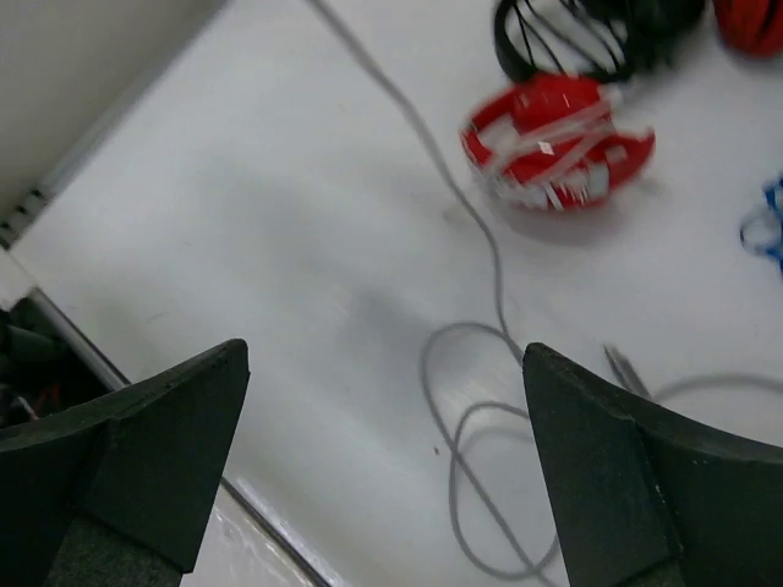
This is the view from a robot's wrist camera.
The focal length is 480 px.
With respect to the gripper tips, the lateral displacement of the headphones at <567, 159> is 12.5 cm to the right.
The approach depth from the fingertips to the headphones at <567, 159> is about 21.9 cm.
